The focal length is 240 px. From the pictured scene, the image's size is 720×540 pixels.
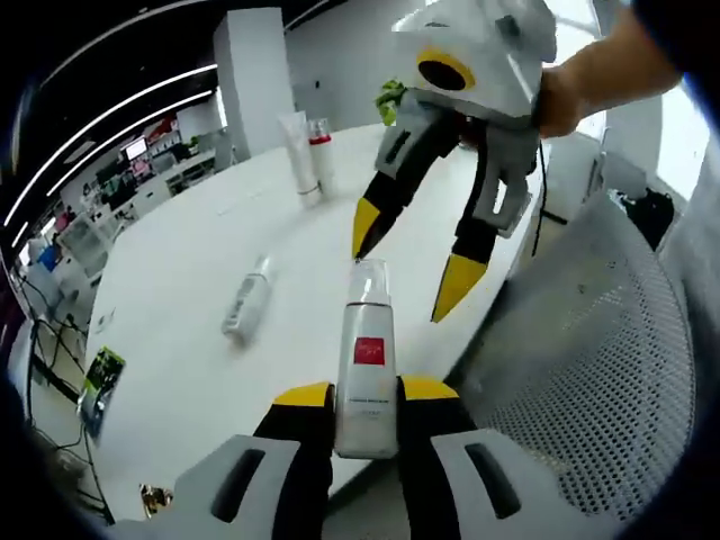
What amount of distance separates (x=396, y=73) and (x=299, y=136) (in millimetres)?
2464

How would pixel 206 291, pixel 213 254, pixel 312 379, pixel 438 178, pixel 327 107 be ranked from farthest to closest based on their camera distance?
pixel 327 107
pixel 438 178
pixel 213 254
pixel 206 291
pixel 312 379

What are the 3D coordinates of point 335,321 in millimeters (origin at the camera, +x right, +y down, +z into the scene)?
(-29, 52, 239)

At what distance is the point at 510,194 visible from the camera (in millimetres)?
107

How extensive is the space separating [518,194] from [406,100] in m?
0.092

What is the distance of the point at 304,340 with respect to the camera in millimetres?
223

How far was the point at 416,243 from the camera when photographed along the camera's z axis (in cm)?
32.8

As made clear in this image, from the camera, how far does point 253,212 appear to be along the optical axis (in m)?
0.470

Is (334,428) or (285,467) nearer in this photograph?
(285,467)

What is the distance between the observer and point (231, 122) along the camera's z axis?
220.7 cm

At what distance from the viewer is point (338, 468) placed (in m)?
0.130

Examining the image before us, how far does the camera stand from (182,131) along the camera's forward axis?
3435mm

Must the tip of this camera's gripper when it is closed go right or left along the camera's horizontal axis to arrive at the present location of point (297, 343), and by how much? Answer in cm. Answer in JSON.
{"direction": "left", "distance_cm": 6.3}

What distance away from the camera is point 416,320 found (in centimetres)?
23.1

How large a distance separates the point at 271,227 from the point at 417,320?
306 mm

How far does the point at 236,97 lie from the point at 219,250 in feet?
9.018

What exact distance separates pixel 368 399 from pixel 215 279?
314mm

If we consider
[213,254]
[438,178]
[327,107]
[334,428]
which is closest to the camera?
[334,428]

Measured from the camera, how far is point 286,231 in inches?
15.23

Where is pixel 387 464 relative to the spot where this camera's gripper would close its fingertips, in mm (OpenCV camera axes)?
(19, 92, 8)

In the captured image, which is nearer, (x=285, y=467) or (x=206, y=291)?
(x=285, y=467)

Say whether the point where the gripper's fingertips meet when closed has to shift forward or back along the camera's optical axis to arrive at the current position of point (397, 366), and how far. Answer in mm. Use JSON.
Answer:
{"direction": "forward", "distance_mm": 71}

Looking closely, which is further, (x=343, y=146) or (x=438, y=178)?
(x=343, y=146)

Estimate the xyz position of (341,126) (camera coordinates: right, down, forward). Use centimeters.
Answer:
(-30.4, -189.1, 272.6)

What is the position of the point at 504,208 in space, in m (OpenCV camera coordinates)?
(0.076, -0.033, 0.110)

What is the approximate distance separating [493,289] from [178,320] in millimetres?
408

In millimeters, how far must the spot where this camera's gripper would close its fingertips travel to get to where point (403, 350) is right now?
94
